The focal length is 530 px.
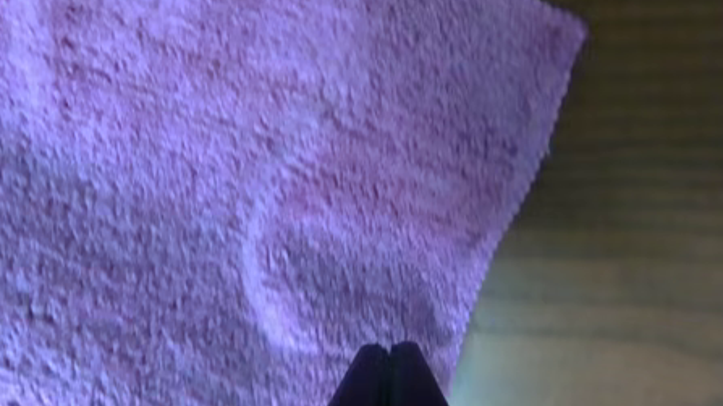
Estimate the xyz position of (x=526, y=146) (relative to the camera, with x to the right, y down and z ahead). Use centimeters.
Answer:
(3.9, -1.3, 12.3)

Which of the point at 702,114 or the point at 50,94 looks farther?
the point at 50,94

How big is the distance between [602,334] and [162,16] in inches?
5.34

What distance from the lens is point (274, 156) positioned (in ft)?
0.44

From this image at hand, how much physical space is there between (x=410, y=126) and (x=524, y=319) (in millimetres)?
56

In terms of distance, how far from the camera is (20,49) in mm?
142

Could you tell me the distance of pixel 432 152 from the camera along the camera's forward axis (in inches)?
4.99

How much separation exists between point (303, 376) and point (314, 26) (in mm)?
89

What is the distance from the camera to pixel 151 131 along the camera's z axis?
13.9 cm

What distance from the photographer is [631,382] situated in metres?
0.13

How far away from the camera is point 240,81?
0.13m

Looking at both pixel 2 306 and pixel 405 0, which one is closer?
pixel 405 0

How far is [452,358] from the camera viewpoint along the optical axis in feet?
0.44

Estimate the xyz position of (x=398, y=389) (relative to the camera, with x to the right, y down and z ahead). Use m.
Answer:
(0.005, 0.026, 0.075)

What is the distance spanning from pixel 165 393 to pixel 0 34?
10.7 cm

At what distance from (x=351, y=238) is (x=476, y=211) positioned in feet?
0.10

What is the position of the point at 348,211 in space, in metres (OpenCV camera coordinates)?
(-0.003, 0.002, 0.131)

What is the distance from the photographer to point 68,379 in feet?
0.51

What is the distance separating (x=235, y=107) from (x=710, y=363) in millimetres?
133

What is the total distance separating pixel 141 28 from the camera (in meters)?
0.14
